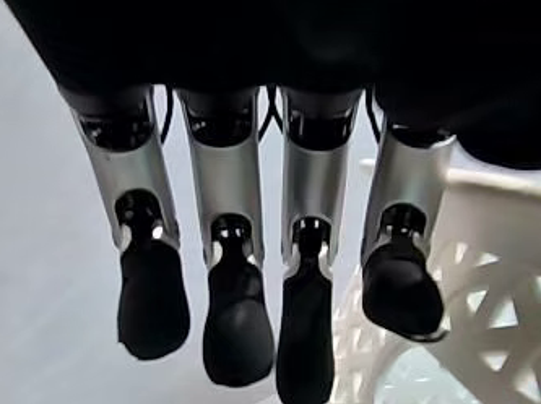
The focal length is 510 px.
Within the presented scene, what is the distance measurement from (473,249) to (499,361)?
3.0 centimetres

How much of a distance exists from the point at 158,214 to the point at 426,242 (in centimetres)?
6.7

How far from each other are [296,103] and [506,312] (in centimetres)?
6.7

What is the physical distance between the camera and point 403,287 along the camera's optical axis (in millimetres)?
110

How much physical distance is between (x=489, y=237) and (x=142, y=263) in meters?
0.082

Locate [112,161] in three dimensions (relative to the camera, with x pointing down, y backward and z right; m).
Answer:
(-0.008, -0.117, -0.035)

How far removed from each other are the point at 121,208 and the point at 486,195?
86 mm

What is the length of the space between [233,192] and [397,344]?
74mm

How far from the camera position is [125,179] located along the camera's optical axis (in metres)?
0.119

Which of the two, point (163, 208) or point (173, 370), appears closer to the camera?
point (163, 208)

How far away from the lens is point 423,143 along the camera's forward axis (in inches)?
4.70

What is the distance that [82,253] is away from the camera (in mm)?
709

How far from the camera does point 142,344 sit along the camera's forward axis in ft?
0.378

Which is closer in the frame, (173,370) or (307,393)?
(307,393)

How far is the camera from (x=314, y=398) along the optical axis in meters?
0.122

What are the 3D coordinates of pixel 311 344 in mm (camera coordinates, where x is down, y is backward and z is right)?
(35, -123, 10)

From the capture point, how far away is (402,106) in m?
0.086

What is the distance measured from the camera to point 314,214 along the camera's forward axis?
0.442 feet

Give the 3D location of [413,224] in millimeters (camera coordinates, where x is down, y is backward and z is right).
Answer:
(6, -126, 35)

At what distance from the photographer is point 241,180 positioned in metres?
0.127
